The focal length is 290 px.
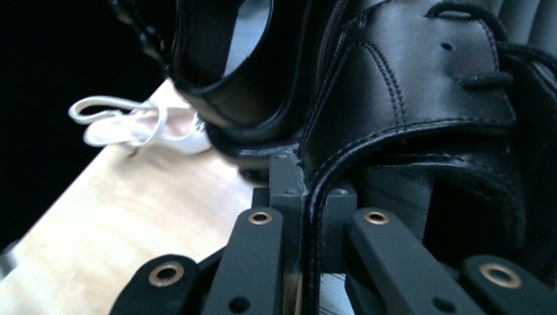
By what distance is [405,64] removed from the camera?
85 mm

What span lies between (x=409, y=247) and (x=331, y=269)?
0.027 metres

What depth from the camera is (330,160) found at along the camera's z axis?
82 mm

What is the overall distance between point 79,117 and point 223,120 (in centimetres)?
27.8

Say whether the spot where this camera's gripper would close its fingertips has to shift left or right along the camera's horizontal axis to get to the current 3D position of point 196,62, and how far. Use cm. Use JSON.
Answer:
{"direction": "left", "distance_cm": 7.0}

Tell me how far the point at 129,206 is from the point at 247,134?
26.8cm

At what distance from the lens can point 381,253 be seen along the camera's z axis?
0.059 m

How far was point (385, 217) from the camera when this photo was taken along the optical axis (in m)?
0.073

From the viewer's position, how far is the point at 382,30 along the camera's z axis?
9.5 cm

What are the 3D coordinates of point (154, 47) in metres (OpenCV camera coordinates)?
(-0.092, -0.081, 0.211)

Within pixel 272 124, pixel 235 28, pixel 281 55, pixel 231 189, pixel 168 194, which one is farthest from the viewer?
pixel 168 194

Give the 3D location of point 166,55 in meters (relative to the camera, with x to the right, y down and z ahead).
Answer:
(-0.086, -0.078, 0.219)

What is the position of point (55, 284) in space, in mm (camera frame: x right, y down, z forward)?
(-289, 165, 369)

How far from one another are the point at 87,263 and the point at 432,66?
0.445 meters

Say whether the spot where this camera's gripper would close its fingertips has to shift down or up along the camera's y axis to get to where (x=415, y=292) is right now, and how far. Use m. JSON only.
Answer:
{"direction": "down", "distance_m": 0.017}

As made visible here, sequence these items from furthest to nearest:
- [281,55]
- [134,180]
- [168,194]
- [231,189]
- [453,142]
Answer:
[134,180] > [168,194] > [231,189] > [281,55] > [453,142]

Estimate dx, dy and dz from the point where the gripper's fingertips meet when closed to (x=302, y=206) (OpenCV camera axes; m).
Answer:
(-0.002, 0.008, -0.030)

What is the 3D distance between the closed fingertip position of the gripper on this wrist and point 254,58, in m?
0.091

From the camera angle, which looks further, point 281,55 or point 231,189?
point 231,189

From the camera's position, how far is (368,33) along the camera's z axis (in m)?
0.097

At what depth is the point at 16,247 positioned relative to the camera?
0.426 meters

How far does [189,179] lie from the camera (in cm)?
39.6

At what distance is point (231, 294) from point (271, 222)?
0.083 feet

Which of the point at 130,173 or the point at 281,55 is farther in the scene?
the point at 130,173

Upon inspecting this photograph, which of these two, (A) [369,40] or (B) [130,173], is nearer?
(A) [369,40]

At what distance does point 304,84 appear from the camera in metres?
0.226

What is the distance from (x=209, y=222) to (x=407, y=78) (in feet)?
1.019
